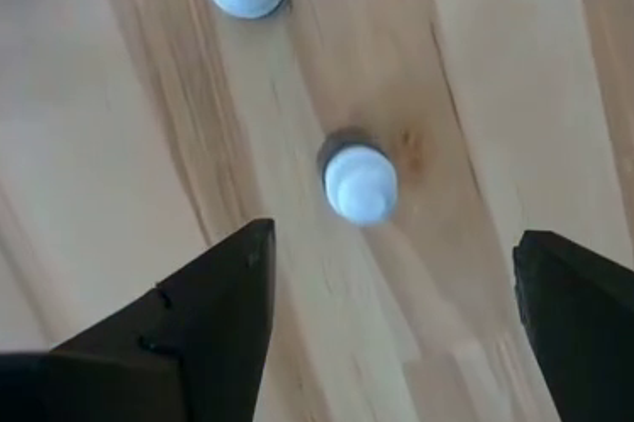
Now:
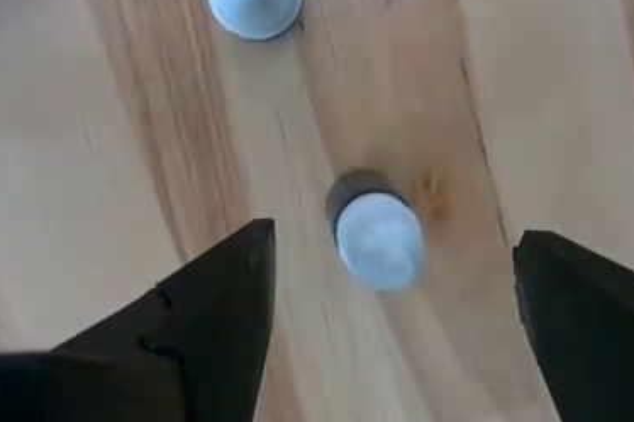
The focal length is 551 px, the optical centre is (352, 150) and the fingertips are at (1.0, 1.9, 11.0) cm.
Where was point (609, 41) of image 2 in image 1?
[564, 7]
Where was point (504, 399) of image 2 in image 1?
[479, 326]
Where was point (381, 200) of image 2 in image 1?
[363, 153]
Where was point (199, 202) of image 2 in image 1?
[208, 164]
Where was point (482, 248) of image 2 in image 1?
[455, 193]
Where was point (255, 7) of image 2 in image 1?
out of view
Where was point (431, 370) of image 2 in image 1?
[415, 301]
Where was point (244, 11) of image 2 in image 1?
out of view
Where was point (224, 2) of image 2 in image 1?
out of view
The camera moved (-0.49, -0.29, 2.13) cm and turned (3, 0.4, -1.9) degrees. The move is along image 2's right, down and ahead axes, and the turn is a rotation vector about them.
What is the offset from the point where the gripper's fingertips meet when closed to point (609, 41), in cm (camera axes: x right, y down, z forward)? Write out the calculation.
In image 1: (564, 7)
Lens distortion: small
Without the rotation = (564, 7) rotated by (-3, -0.4, 1.9) degrees = (561, 45)
Parallax in x = 561 - 609 = -48 px
Pixels from centre = 561 - 352 = 209 px
Depth = (focal length × move right - pixels from centre × move ahead) / parallax = (551 × (-0.49) - 209 × 2.13) / (-48) = (-269.99 - 445.17) / (-48) = -715.16 / (-48) = 14.9 cm
Right of the camera = (x - centre x) × depth / focal length = (609 - 352) × 14.9 / 551 = 6.9 cm
Down from the camera = (y - centre y) × depth / focal length = (41 - 150) × 14.9 / 551 = -2.9 cm
From the fingertips = (right, down, depth) - fingertips = (6.9, -2.9, 14.9) - (1.0, 1.9, 11.0) = (5.9, -4.8, 3.9) cm
Between the fingers? no
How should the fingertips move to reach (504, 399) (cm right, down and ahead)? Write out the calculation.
In image 1: (479, 326)
Lens distortion: small
Without the rotation = (479, 326) rotated by (-3, -0.4, 1.9) degrees = (471, 362)
Parallax in y = 362 - 399 = -37 px
Pixels from centre = 362 - 150 = 212 px
Depth = (focal length × move down - pixels from centre × move ahead) / parallax = (551 × (-0.29) - 212 × 2.13) / (-37) = (-159.79 - 451.56) / (-37) = -611.35 / (-37) = 16.5 cm
Right of the camera = (x - centre x) × depth / focal length = (504 - 352) × 16.5 / 551 = 4.6 cm
Down from the camera = (y - centre y) × depth / focal length = (399 - 150) × 16.5 / 551 = 7.5 cm
From the fingertips = (right, down, depth) - fingertips = (4.6, 7.5, 16.5) - (1.0, 1.9, 11.0) = (3.6, 5.6, 5.5) cm
Between the fingers? no
